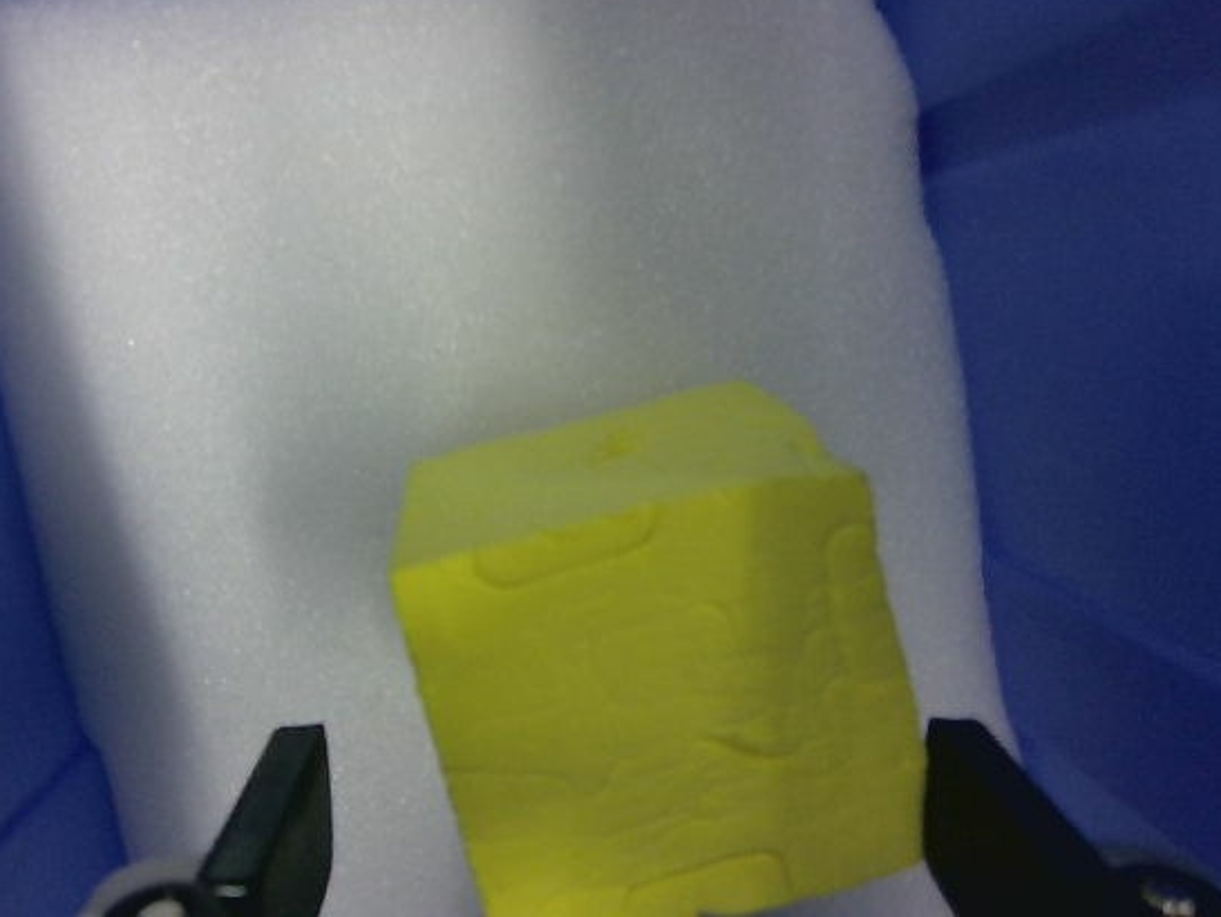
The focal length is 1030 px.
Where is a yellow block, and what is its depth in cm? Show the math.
Location: (651, 669)
Edge pixels: (429, 722), (890, 611)
Apparent size = √((890 − 429)² + (722 − 611)²) = 474 px
Real size ≈ 6.0 cm
Distance = focal length × real size ÷ apparent size = 1030 × 6.0 ÷ 474 = 13.0 cm
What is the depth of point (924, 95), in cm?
18.1
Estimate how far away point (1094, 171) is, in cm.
13.9
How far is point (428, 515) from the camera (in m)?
0.15
